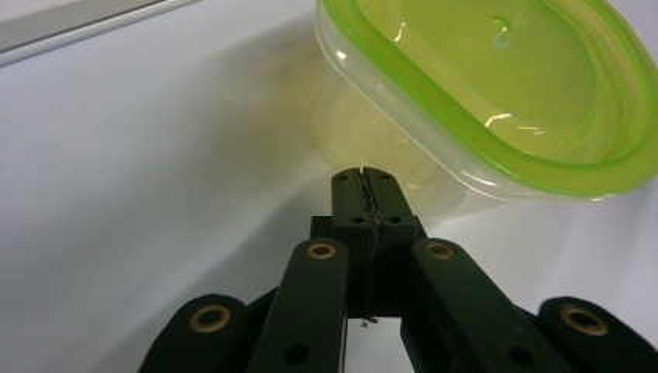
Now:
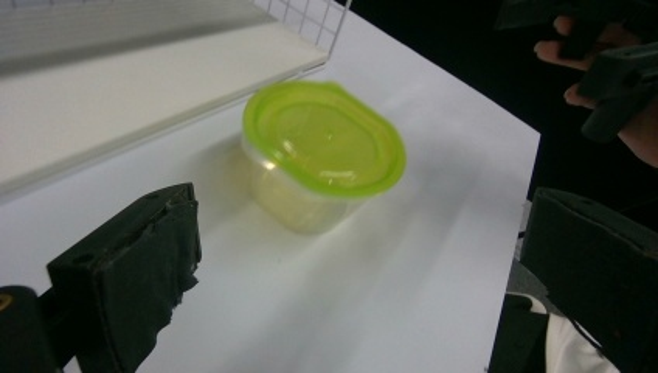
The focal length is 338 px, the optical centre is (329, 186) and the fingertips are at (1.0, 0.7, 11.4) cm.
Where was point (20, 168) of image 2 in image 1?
out of view
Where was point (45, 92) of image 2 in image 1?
out of view
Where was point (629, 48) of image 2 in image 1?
out of view
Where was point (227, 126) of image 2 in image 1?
[278, 6]
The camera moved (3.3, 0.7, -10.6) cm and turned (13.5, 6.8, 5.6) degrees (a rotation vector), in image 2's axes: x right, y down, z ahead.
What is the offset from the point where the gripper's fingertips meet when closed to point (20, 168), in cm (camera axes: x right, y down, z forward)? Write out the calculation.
In image 1: out of view, so can't triangulate
Depth ≈ 17.9 cm
Right of the camera = (x - centre x) · depth / focal length = (20 - 329) · 17.9 / 338 = -16.4 cm
Down from the camera = (y - centre y) · depth / focal length = (168 - 186) · 17.9 / 338 = -1.0 cm
From the fingertips = (right, down, depth) - fingertips = (-16.4, -1.0, 17.9) - (1.0, 0.7, 11.4) = (-17.4, -1.7, 6.5) cm
Between the fingers? no
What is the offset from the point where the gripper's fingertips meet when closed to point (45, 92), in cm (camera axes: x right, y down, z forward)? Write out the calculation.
In image 1: out of view, so can't triangulate
Depth ≈ 21.6 cm
Right of the camera ≈ -18.3 cm
Down from the camera ≈ -6.1 cm
From the fingertips = (right, down, depth) - fingertips = (-18.3, -6.1, 21.6) - (1.0, 0.7, 11.4) = (-19.3, -6.8, 10.2) cm
Between the fingers? no
